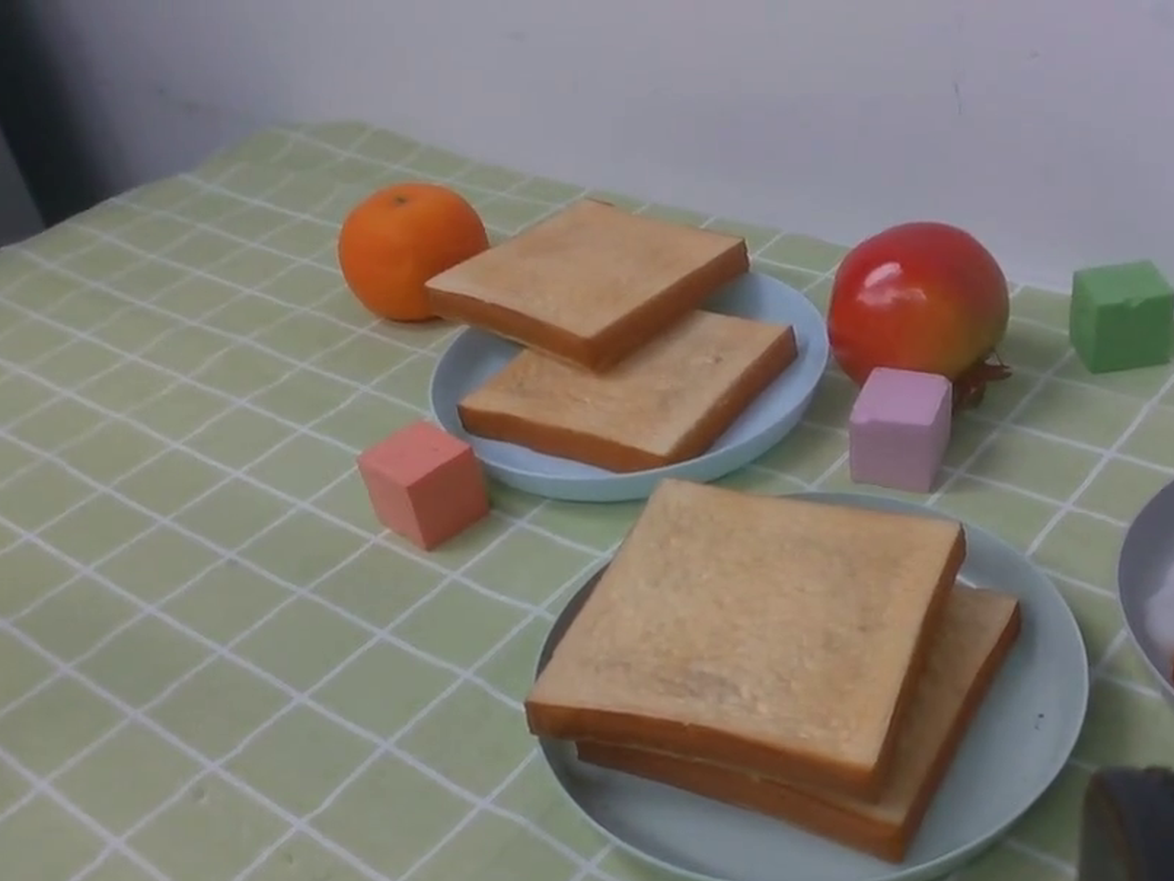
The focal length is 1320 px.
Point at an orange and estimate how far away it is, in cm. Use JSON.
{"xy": [410, 235], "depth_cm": 67.1}
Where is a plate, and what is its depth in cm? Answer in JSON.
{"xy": [707, 842], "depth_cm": 41.6}
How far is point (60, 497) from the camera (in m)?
0.614
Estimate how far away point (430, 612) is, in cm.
52.1
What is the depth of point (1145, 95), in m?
0.579
